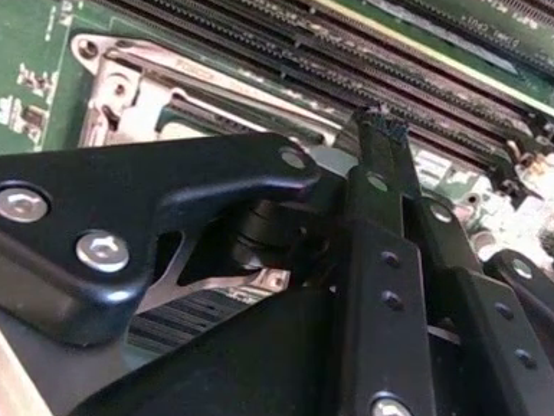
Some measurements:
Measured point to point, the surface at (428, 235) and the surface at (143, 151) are 5.7 cm apart.
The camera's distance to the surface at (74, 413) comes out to 6.3 cm.
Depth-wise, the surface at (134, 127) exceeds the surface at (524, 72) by 2.6 cm.
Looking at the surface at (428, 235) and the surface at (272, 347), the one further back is the surface at (428, 235).
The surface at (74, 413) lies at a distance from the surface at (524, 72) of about 13.2 cm.
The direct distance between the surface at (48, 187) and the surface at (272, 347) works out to 3.8 cm.
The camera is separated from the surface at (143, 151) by 9.8 cm.
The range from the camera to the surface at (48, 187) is 8.2 cm.
